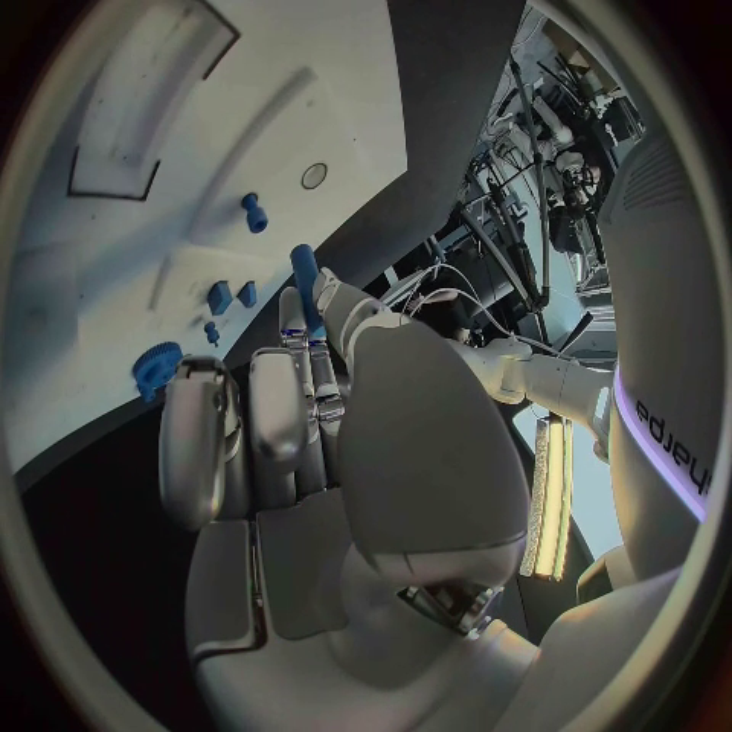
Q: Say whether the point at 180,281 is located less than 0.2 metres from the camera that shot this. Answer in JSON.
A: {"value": true}
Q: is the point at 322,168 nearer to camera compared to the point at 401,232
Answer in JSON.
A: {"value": true}
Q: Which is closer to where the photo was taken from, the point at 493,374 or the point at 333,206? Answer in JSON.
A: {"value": "point at 333,206"}
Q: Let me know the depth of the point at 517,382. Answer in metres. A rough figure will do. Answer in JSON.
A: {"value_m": 0.38}
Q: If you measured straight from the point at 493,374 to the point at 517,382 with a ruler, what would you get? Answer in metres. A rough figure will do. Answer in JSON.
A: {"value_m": 0.06}
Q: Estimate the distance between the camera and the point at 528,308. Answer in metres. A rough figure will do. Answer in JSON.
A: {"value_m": 0.52}
